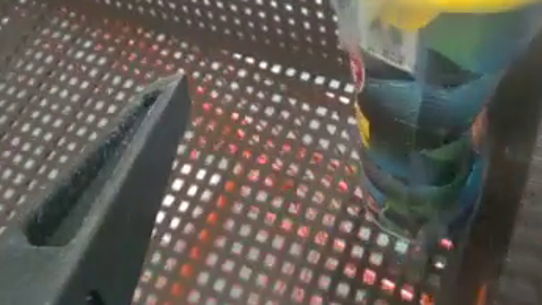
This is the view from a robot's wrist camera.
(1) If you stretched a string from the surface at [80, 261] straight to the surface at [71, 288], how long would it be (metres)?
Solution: 0.004 m
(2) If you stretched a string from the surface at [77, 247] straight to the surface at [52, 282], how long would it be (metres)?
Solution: 0.007 m
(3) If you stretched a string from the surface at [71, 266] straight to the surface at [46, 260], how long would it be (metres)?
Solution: 0.004 m
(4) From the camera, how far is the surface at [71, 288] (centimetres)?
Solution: 7.9 cm
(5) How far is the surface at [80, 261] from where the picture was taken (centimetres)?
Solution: 8.1 cm
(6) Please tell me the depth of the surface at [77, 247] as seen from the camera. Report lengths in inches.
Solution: 3.3 in
